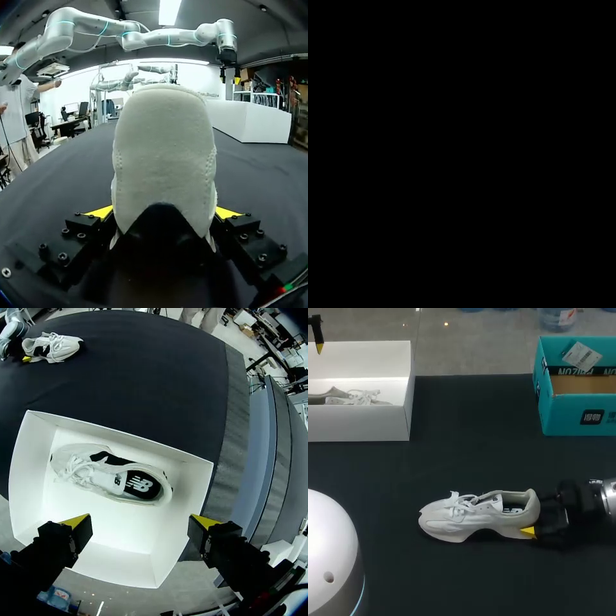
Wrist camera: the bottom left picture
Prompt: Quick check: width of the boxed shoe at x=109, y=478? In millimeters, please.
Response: Best guess: 86 mm.

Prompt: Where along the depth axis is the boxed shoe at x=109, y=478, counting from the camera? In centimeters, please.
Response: Roughly 25.8 cm.

